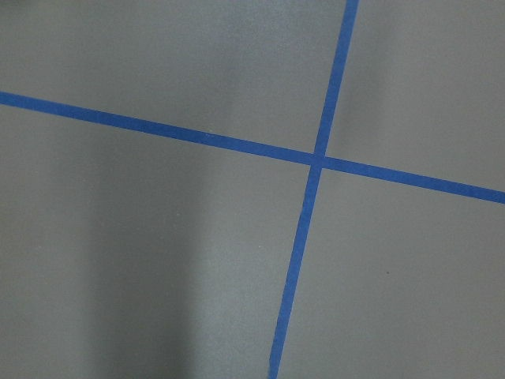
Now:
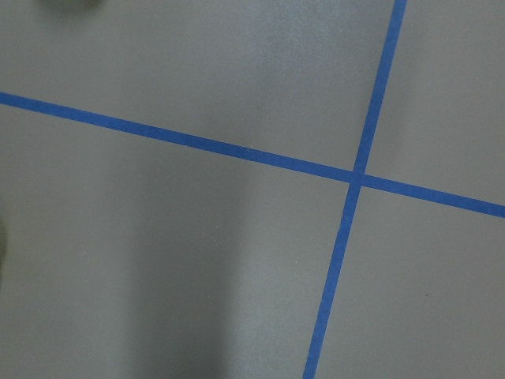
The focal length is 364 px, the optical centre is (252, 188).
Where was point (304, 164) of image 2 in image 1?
[265, 148]
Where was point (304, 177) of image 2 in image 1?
[265, 161]
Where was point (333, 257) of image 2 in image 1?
[296, 239]
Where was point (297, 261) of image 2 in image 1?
[260, 246]
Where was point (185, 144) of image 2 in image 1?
[141, 130]
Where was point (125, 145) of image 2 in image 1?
[77, 133]
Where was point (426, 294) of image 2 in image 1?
[387, 273]
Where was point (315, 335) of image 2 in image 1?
[280, 317]
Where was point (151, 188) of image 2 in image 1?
[107, 177]
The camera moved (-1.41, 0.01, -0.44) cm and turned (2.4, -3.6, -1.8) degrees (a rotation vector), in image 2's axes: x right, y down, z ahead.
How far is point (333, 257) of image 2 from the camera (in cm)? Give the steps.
Same point in image 1: (296, 239)
Lens distortion: small
With the camera's turn undone = (296, 239) rotated by (-2.4, 3.6, 1.8) degrees = (318, 257)
Disparity in x = 318 − 333 = -15 px
Pixels from centre = 318 − 252 = 66 px
Depth = (focal length × move right − pixels from centre × move ahead) / disparity = (364 × (-1.41) − 66 × (-0.44)) / (-15) = (-513.24 − (-29.04)) / (-15) = -484.2 / (-15) = 32.3 cm
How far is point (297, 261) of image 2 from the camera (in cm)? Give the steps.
Same point in image 1: (260, 246)
Lens distortion: small
With the camera's turn undone = (260, 246) rotated by (-2.4, 3.6, 1.8) degrees = (281, 263)
Disparity in x = 281 − 297 = -16 px
Pixels from centre = 281 − 252 = 29 px
Depth = (focal length × move right − pixels from centre × move ahead) / disparity = (364 × (-1.41) − 29 × (-0.44)) / (-16) = (-513.24 − (-12.76)) / (-16) = -500.48 / (-16) = 31.3 cm
